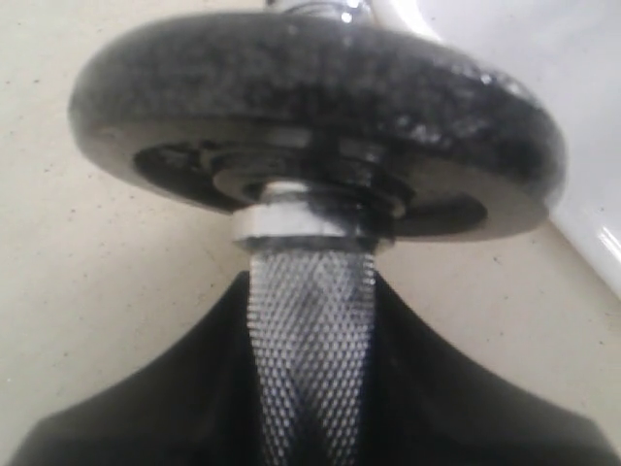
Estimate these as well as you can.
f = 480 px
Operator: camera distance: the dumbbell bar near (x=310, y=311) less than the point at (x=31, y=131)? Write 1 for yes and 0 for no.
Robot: 1
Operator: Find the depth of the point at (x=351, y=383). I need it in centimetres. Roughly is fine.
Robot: 8cm
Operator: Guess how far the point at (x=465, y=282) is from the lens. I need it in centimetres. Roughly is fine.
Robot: 16cm
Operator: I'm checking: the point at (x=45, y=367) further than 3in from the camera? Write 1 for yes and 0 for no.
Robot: 1
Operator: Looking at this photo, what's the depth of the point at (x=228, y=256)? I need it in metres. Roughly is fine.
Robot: 0.15m
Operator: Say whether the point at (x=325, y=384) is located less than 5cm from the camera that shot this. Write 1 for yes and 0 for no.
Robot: 0
